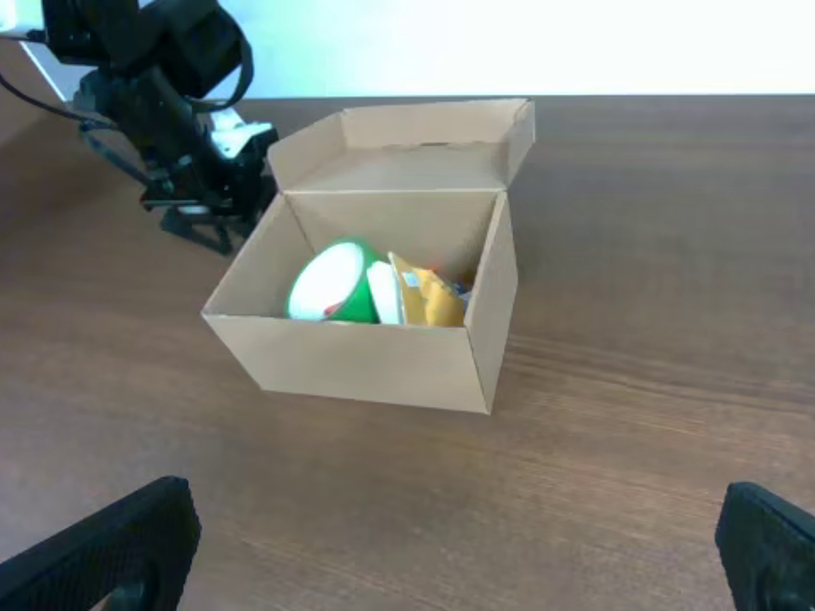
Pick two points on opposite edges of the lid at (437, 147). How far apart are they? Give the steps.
Physical size ≈ 22.5 cm
Edge pixels: (268, 156), (531, 143)
Size in the image = √((531 - 268)² + (156 - 143)²) = 263 px
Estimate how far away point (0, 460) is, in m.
0.452
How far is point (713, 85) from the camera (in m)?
0.629
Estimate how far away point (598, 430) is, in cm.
37.8
